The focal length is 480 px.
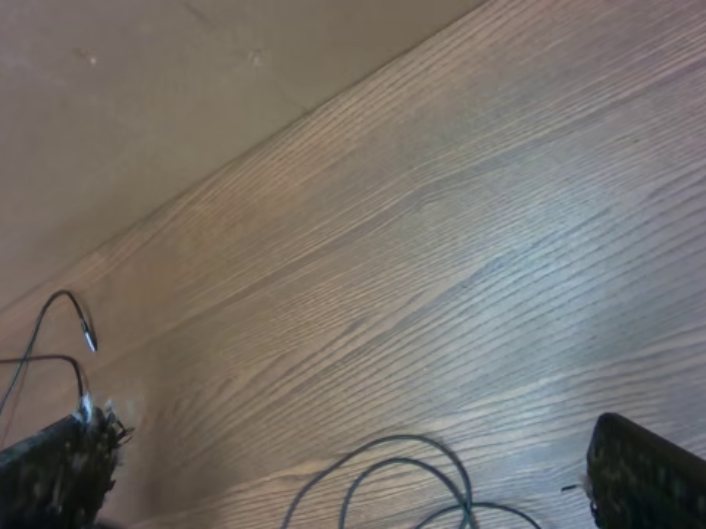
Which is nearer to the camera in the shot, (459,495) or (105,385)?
(459,495)

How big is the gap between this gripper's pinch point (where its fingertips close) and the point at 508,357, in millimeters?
388

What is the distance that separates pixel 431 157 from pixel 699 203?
0.810 ft

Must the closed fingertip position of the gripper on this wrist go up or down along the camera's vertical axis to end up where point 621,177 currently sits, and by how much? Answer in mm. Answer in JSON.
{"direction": "up", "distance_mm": 114}

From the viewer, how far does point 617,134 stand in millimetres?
437

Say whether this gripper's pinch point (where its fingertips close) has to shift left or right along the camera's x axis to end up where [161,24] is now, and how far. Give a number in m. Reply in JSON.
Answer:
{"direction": "left", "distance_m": 0.167}

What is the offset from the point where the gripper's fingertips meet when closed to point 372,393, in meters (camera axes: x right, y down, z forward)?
(0.020, 0.101, 0.408)

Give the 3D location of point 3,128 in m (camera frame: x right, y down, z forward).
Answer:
(-0.332, -0.129, 0.453)

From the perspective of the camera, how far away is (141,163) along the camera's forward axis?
571 mm

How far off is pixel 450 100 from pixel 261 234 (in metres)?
0.271

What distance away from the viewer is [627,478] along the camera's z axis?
8.3 cm

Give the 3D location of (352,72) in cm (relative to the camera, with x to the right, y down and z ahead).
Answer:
(-0.1, -21.9, 54.3)

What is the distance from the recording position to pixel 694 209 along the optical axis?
1.322 ft

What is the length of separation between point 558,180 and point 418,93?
0.593 feet

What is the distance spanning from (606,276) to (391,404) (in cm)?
24.0

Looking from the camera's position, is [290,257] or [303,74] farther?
[290,257]

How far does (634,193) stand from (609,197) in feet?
0.067

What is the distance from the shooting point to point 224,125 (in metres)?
0.556

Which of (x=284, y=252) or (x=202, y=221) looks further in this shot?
(x=202, y=221)

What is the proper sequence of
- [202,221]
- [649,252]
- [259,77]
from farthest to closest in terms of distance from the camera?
1. [202,221]
2. [259,77]
3. [649,252]

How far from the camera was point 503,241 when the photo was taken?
18.40 inches

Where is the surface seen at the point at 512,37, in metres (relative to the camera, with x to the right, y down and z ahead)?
(0.166, -0.236, 0.491)

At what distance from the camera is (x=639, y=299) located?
0.412m

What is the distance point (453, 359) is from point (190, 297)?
13.73 inches

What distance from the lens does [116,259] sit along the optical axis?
2.260 ft

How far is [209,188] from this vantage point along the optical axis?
0.634m

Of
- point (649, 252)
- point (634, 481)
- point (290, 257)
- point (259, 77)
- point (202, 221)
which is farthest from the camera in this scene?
point (202, 221)
